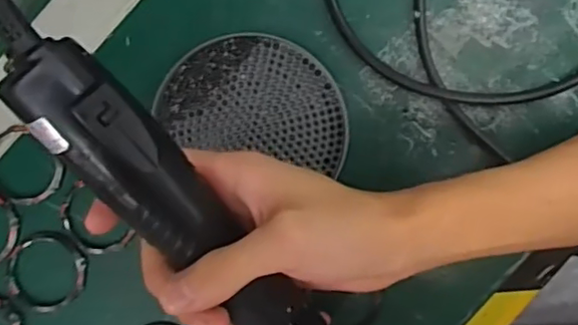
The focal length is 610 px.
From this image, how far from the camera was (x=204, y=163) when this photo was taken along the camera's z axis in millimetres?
300

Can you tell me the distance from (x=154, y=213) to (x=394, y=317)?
0.18 meters

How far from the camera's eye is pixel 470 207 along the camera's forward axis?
11.61 inches

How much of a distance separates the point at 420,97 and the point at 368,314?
0.448 feet

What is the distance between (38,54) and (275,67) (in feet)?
0.50

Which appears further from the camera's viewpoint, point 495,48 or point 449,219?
point 495,48

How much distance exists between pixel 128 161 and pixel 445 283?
208 millimetres

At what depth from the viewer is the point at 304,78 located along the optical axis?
1.202 feet

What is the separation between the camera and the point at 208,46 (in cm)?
36.6

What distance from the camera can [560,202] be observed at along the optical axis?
296 mm

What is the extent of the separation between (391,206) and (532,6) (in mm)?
162

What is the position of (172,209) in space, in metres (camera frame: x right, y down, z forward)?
(-0.050, 0.020, 0.285)

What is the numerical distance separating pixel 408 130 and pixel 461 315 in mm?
118

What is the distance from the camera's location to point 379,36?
1.195 ft

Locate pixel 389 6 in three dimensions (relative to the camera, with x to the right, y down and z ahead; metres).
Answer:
(0.062, -0.095, 0.362)

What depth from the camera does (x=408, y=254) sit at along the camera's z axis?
0.956 ft

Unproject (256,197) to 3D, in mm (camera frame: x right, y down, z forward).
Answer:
(-13, 15, 291)

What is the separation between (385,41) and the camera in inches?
14.33

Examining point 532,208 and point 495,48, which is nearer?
point 532,208

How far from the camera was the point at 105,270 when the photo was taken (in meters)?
0.41
